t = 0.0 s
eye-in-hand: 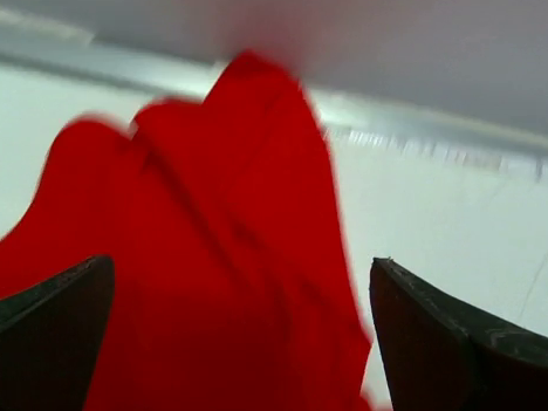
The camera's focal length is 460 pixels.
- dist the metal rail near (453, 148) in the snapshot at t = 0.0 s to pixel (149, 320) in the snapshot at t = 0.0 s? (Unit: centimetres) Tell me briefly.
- Close to 20.7 centimetres.
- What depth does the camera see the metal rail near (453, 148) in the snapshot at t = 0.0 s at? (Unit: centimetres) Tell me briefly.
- It's roughly 29.0 centimetres from the lens.
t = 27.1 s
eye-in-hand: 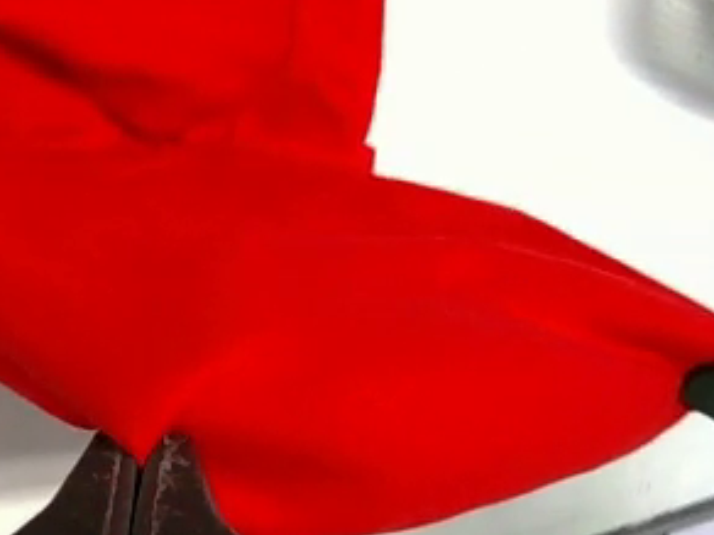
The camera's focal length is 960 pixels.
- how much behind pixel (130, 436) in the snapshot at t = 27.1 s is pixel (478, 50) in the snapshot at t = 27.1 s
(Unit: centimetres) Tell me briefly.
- Roughly 33.8 centimetres.
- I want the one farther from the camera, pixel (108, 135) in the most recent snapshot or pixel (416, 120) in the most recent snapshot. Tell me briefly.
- It's pixel (416, 120) in the most recent snapshot.
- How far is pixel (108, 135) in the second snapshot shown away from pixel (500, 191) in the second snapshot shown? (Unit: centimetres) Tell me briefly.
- I get 24.0 centimetres.
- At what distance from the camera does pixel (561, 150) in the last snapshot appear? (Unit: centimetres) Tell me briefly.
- That's 54.0 centimetres.
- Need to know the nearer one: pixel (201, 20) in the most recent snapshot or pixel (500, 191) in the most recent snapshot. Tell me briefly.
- It's pixel (201, 20) in the most recent snapshot.
